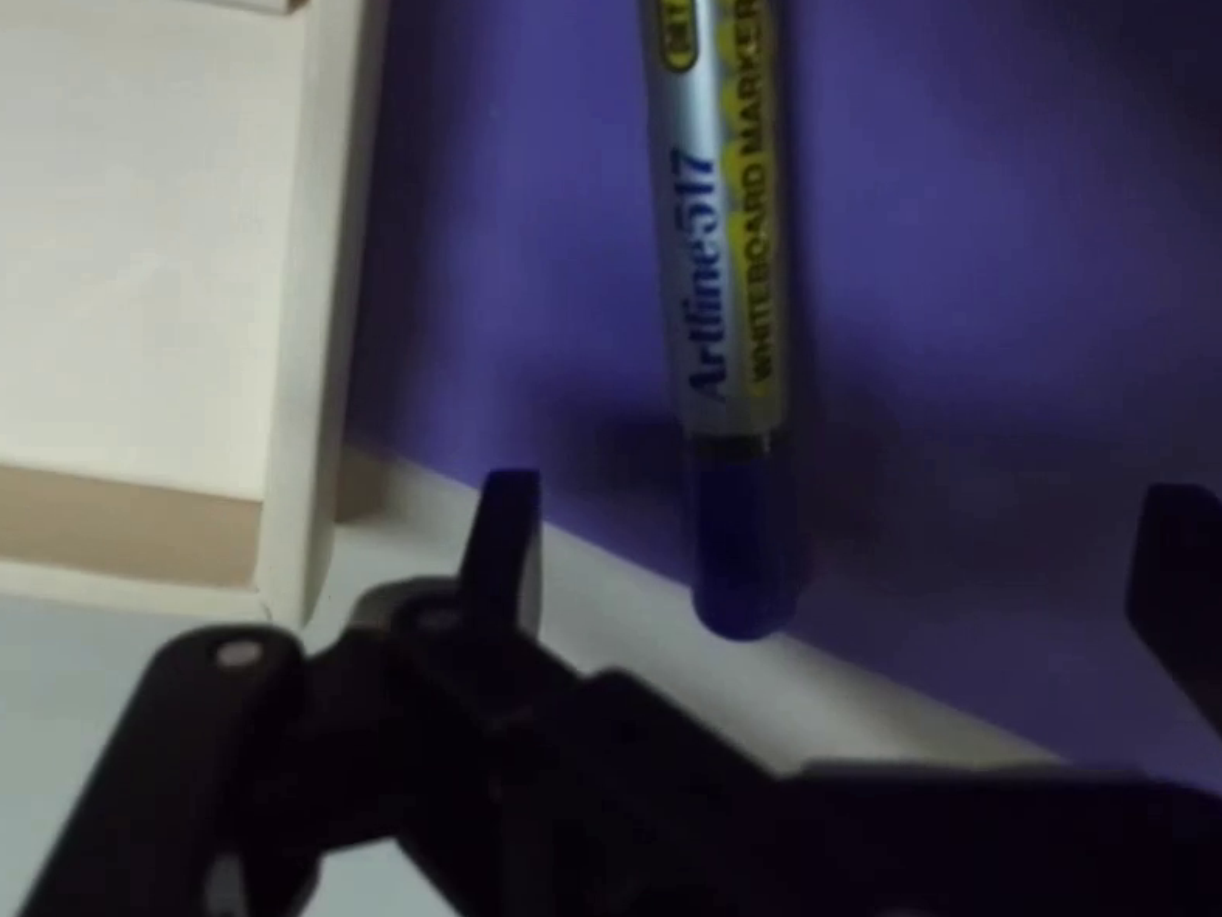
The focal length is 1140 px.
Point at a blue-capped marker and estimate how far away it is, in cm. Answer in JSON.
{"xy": [718, 228], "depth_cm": 15.1}
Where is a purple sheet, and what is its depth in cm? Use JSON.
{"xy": [1028, 321], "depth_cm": 17.7}
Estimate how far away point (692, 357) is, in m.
0.161
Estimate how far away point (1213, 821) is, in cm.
9.1
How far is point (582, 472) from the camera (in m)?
0.186
